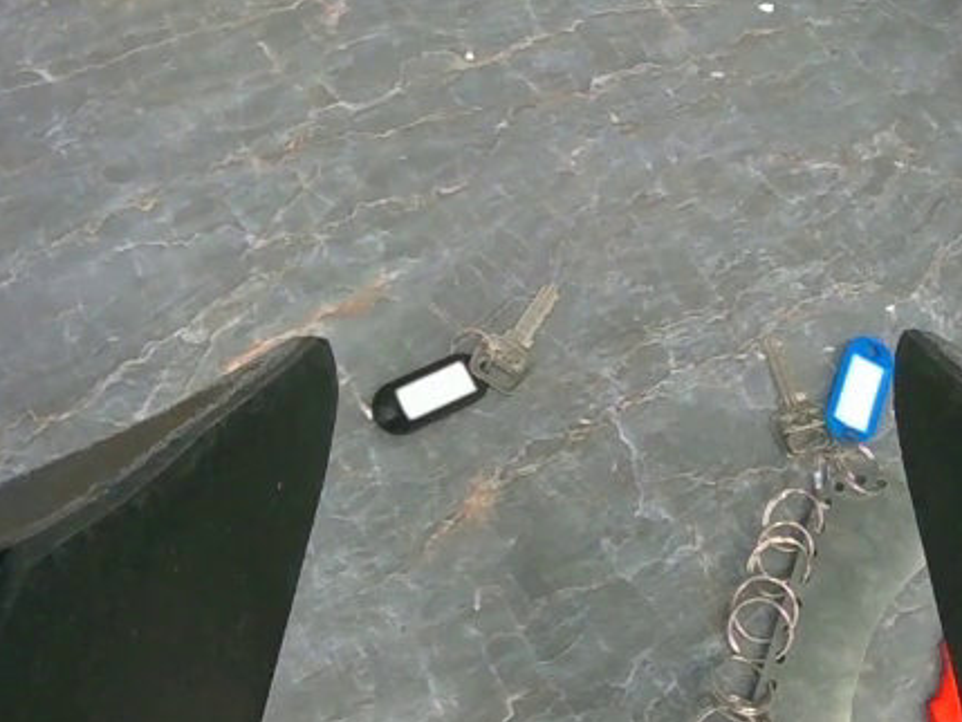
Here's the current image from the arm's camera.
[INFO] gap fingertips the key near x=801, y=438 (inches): 10.3
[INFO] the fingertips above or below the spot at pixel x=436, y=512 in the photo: above
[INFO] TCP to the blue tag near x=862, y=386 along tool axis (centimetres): 12.5
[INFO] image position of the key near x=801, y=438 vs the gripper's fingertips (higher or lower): lower
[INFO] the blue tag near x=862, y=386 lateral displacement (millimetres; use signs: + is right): +101
